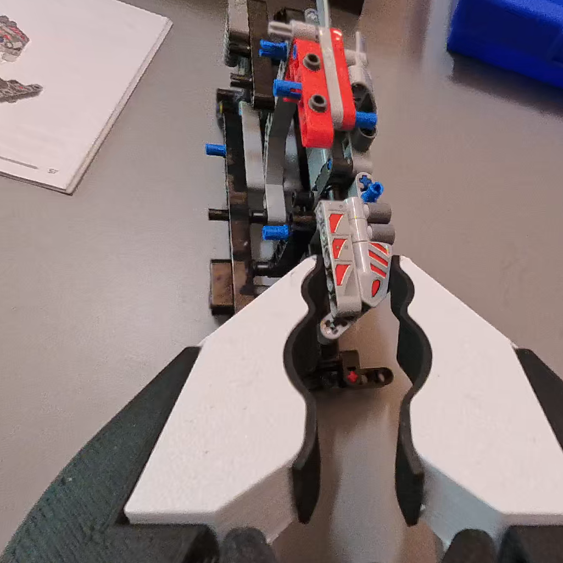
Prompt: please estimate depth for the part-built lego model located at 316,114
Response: 0.138 meters

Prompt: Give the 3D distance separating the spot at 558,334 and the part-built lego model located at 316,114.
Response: 0.171 meters

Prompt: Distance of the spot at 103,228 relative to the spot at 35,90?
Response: 0.085 meters

